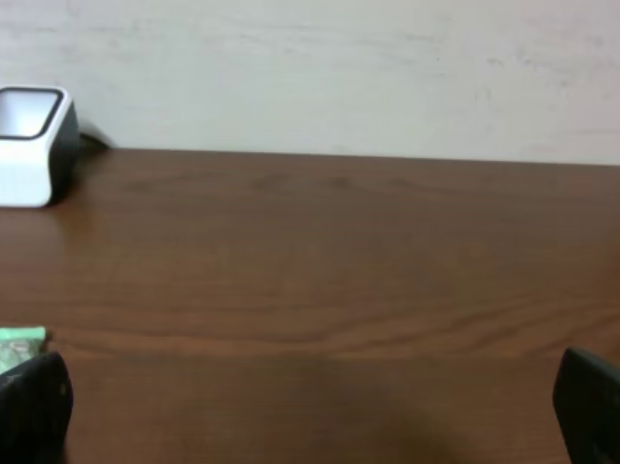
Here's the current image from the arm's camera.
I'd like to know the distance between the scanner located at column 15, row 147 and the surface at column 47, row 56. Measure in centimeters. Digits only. 15.3
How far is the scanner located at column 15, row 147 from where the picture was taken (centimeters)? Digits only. 41.6
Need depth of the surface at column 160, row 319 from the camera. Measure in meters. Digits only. 0.332
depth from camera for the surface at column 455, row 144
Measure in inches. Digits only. 23.4
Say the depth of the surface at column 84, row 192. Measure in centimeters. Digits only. 47.8
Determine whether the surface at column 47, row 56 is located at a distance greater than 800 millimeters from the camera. Nope.
